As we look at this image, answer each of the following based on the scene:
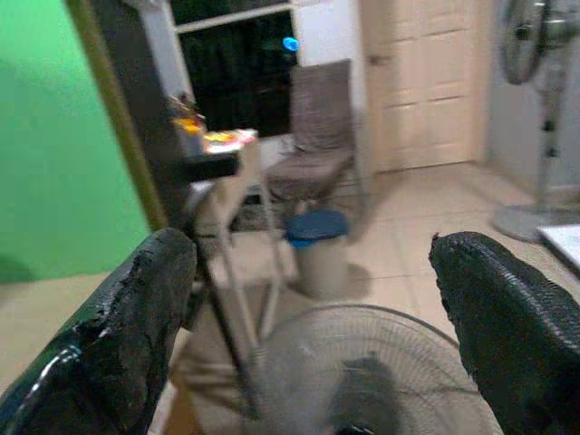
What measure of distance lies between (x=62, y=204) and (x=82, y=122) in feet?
0.383

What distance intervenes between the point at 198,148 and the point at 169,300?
865 mm

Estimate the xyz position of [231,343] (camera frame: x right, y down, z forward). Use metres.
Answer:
(-0.144, 0.319, 0.904)

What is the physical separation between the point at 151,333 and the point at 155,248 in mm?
19

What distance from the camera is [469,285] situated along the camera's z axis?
0.260ft

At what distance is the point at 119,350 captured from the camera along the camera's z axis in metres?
0.062

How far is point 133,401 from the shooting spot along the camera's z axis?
0.213 ft

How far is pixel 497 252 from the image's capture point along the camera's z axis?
3.00 inches

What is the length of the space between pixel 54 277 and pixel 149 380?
0.556 metres

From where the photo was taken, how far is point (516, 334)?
6.8 centimetres

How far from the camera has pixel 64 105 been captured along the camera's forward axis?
16.79 inches

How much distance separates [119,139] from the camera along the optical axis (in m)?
0.443

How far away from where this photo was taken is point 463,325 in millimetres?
87

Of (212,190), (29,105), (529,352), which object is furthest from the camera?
(212,190)

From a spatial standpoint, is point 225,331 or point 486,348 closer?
point 486,348

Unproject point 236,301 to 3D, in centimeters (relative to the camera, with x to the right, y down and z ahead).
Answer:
(-14.0, 22.9, 96.7)

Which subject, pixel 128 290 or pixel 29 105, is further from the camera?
pixel 29 105

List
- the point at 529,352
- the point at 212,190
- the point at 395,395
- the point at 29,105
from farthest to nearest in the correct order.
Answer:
the point at 212,190 > the point at 395,395 > the point at 29,105 > the point at 529,352

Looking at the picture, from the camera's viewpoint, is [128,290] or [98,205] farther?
[98,205]

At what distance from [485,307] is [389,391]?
0.623 metres

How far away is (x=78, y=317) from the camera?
0.061 metres

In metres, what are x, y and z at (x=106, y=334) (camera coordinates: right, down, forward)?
(-0.030, 0.020, 0.060)

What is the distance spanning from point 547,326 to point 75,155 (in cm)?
50.1
